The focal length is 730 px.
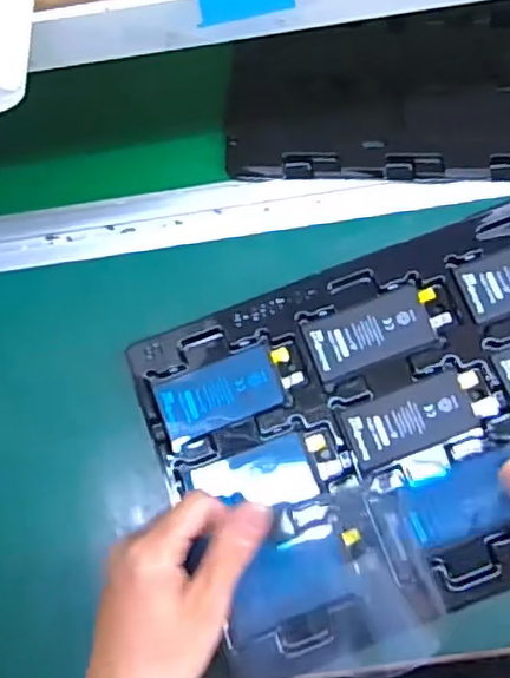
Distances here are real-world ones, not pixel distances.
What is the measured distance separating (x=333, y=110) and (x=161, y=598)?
0.36 meters

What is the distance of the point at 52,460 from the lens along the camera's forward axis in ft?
2.48

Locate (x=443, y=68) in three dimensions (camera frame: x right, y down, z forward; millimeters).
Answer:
(143, -205, 535)

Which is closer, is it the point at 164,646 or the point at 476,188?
the point at 164,646

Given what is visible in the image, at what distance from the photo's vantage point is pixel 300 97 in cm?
54.3

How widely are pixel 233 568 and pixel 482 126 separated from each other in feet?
1.19

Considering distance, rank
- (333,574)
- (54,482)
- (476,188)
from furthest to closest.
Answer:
(54,482) → (476,188) → (333,574)

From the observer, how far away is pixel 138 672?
13.82 inches

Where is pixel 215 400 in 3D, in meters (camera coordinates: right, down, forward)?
(-0.026, 0.040, 0.491)

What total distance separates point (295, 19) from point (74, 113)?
0.881ft

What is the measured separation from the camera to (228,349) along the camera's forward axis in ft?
1.63

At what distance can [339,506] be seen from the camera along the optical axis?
47.0 cm

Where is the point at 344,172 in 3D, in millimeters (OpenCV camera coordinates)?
(67, -124, 532)

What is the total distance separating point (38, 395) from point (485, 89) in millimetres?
513

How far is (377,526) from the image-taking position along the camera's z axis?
464 mm

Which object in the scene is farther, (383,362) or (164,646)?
(383,362)

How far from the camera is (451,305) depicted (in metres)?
0.49

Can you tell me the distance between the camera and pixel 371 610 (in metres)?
0.46

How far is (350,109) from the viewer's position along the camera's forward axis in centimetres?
53.9

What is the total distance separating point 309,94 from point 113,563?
1.182ft

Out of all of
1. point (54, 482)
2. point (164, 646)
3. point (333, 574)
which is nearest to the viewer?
point (164, 646)

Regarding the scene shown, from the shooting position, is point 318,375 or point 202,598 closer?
point 202,598

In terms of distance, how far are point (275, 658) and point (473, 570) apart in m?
0.13
